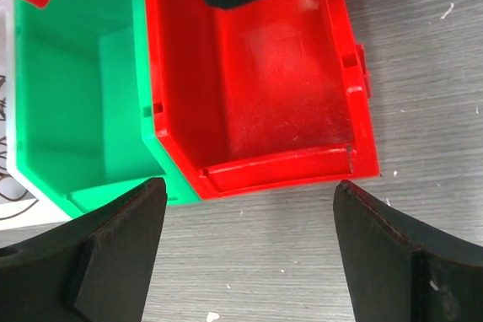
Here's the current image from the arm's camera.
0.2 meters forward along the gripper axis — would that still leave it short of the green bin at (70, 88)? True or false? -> false
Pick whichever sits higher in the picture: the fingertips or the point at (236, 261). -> the fingertips
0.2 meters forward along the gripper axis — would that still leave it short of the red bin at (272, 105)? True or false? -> false
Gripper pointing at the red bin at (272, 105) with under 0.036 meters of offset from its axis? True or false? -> false
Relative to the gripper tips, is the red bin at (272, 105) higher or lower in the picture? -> higher
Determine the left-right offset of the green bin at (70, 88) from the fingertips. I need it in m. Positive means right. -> -0.151
